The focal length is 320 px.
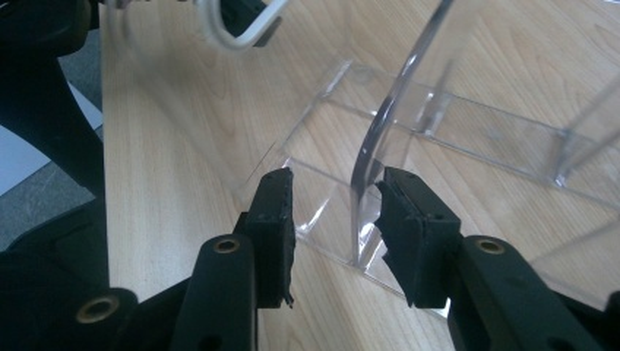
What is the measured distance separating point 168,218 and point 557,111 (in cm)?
27.1

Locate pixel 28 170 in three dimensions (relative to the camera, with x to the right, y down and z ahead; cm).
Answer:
(-90.7, -1.5, 101.9)

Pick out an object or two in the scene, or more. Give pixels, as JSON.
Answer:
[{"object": "clear wall", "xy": [380, 123]}]

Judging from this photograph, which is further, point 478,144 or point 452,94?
point 452,94

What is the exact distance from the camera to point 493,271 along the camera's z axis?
6.2 cm

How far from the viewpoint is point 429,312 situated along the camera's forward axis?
16.7 centimetres

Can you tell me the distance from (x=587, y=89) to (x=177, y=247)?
295 millimetres

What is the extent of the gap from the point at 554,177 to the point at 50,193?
1242 mm

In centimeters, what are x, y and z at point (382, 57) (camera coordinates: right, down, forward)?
(5.8, -9.4, 25.4)

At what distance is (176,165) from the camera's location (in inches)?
9.14

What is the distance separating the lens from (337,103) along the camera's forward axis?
0.239 meters

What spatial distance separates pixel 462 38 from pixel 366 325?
0.226 m

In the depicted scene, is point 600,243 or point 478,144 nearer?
point 600,243

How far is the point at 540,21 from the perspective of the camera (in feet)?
0.821

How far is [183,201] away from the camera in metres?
0.218

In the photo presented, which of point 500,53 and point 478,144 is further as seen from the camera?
point 500,53

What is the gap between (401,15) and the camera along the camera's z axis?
274 millimetres

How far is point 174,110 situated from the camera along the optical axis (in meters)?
0.257
